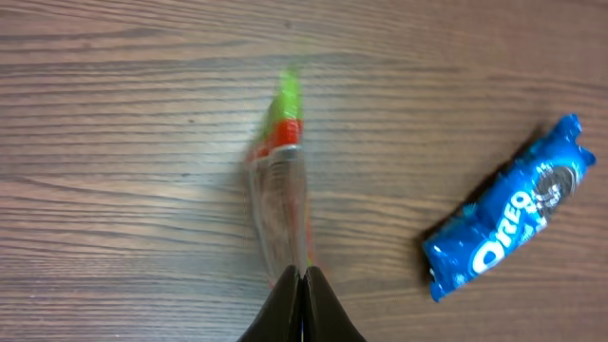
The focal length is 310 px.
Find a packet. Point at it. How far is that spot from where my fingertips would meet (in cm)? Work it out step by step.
Where the fingertips would meet: pixel (300, 283), depth ≈ 9.5 cm
Packet: pixel (499, 222), depth ≈ 24.4 cm
Ahead = object depth − fingertip depth = 24.4 − 9.5 = 14.9 cm
Right of the fingertips ≈ 15.8 cm
Down from the fingertips ≈ 0.8 cm
Distance = √(ahead² + right² + down²) = √(14.9² + 15.8² + 0.8²) = 21.7 cm
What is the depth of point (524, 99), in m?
0.29
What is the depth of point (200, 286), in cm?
24.0
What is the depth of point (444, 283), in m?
0.25
